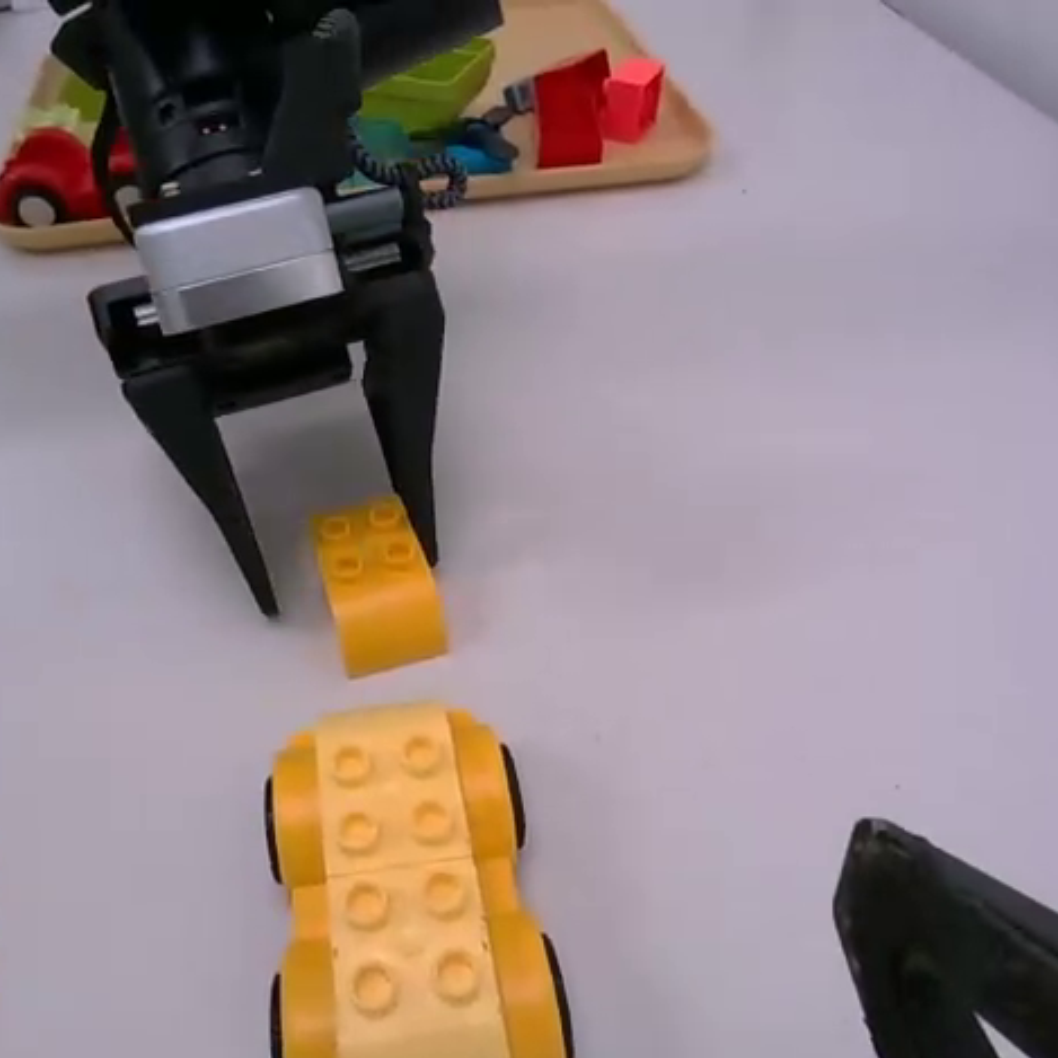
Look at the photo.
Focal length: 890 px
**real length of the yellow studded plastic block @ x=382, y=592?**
about 5.1 cm

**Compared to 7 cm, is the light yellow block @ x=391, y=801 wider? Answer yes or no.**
no

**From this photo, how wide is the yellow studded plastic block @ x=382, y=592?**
about 3.2 cm

